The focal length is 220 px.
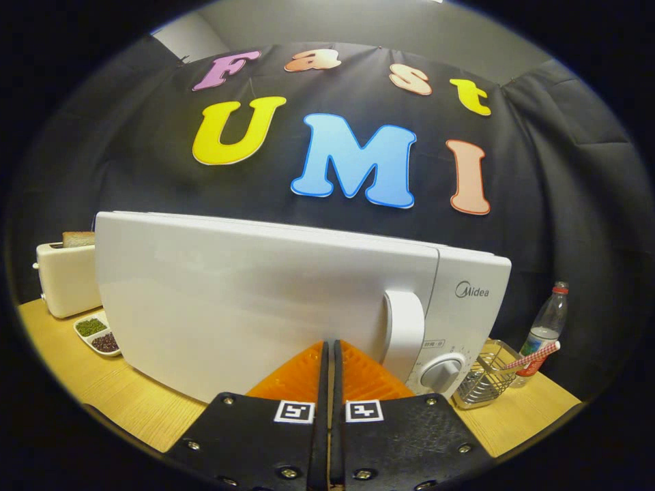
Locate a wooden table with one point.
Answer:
(117,395)

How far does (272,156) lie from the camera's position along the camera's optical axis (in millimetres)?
572

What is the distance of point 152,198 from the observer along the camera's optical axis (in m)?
0.563

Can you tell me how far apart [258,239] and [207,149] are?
0.662 m

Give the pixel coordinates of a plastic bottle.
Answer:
(545, 327)

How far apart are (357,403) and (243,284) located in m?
0.098

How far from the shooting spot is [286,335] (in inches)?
5.11

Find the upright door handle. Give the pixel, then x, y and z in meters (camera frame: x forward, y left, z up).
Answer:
[404, 334], at (0.105, -0.041, -0.054)

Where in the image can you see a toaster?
(65, 276)

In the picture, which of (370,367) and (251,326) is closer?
(370,367)

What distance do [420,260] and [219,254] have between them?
120mm

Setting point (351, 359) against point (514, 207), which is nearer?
point (351, 359)

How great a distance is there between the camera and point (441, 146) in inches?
22.60

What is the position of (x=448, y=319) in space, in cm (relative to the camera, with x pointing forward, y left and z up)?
(12.4, -7.9, -5.5)

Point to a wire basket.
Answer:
(486,382)

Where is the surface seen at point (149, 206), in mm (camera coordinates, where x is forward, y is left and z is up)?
(563, 595, 158)

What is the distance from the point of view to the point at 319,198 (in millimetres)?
570

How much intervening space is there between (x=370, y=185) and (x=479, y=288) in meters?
0.498

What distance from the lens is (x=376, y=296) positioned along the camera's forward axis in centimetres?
12.5

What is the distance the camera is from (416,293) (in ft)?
0.405

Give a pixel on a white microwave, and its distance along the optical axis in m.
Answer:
[274, 301], 0.128 m

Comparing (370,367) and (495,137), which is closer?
(370,367)

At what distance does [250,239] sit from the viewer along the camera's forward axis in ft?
0.407
